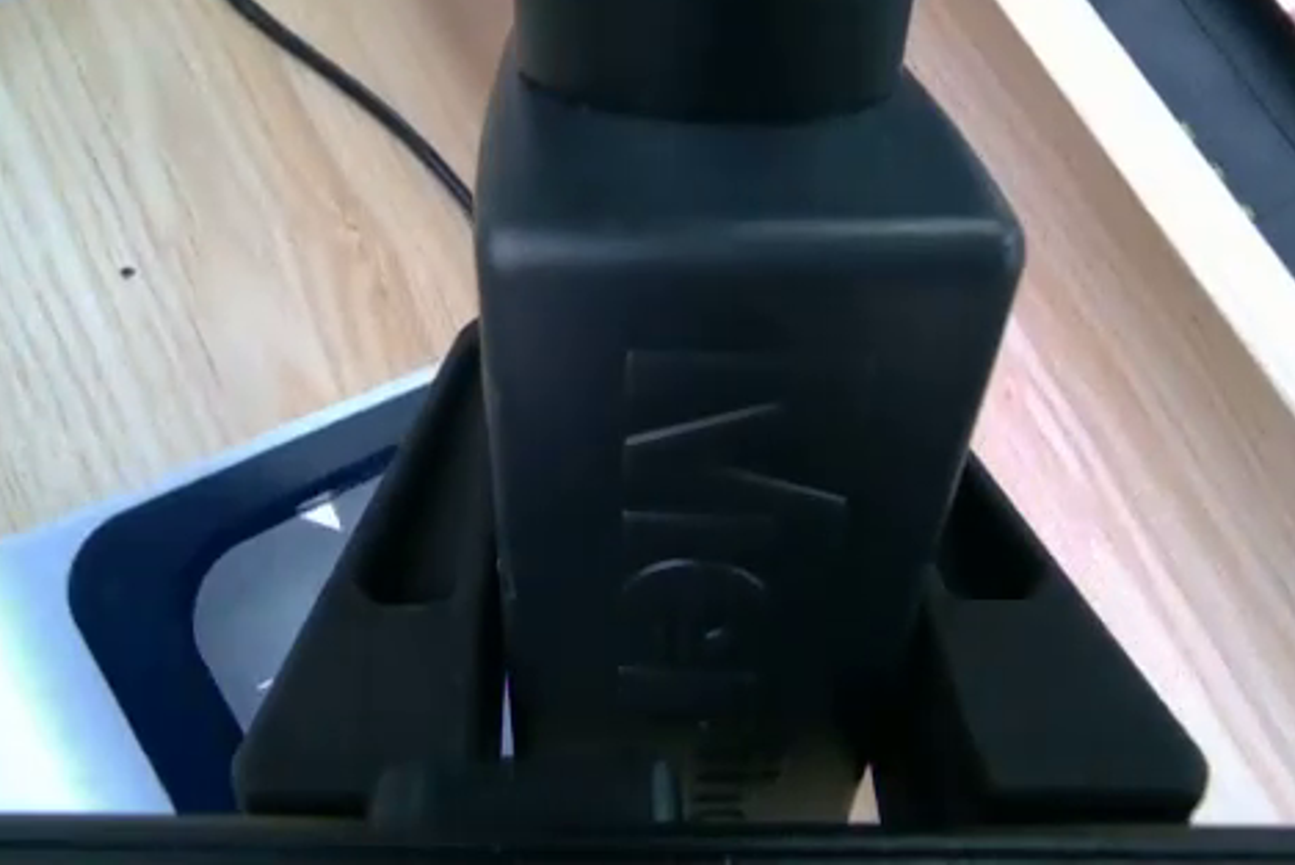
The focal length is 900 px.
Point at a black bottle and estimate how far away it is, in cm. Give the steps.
Pixel: (749, 233)
Edge pixels: (484, 345), (995, 345)
Span in the image = 995 − 484 = 511 px
True span ≈ 3.5 cm
Distance = focal length × true span / span in the image = 900 × 3.5 / 511 = 6.2 cm
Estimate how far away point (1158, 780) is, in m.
0.065
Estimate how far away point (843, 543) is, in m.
0.071
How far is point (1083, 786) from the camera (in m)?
0.065
